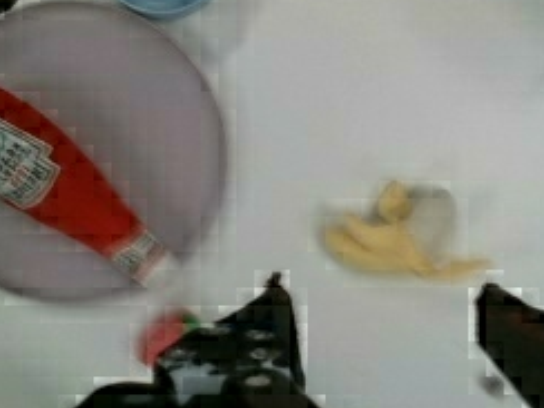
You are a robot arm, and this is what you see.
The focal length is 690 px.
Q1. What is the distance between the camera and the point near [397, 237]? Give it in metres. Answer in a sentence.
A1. The distance from the camera to the point near [397, 237] is 0.593 m.

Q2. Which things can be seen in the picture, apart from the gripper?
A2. Ketchup bottle, round plate, yellow object, greyish round object, red and green object, part of a blue item

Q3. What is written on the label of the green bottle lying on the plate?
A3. The bottle is red, not green.

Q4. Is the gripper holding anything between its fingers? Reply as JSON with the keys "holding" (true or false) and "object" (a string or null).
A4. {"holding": false, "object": null}

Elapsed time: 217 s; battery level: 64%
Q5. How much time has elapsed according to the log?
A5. The elapsed time is 217 s.

